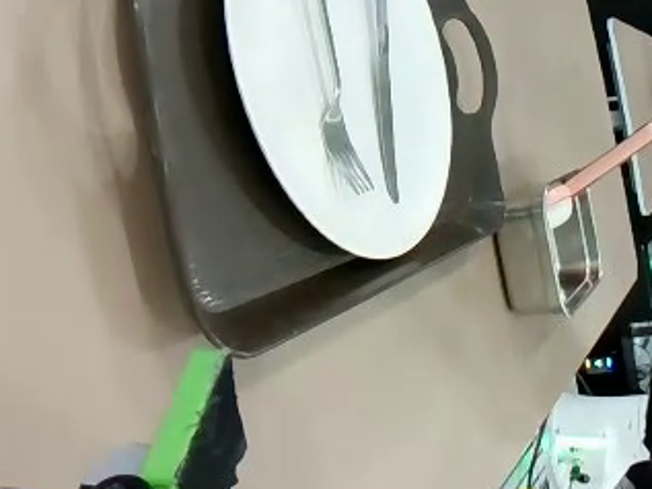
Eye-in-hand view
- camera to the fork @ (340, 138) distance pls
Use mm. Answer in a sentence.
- The camera is separated from the fork @ (340, 138) by 446 millimetres.
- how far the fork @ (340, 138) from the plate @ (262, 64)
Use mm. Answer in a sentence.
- The 3D distance between the fork @ (340, 138) and the plate @ (262, 64) comes to 81 millimetres.
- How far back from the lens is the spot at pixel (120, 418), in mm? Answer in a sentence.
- From where the picture was taken, the spot at pixel (120, 418) is about 307 millimetres away.
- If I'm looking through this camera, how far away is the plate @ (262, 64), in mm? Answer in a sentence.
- The plate @ (262, 64) has a depth from the camera of 383 millimetres.
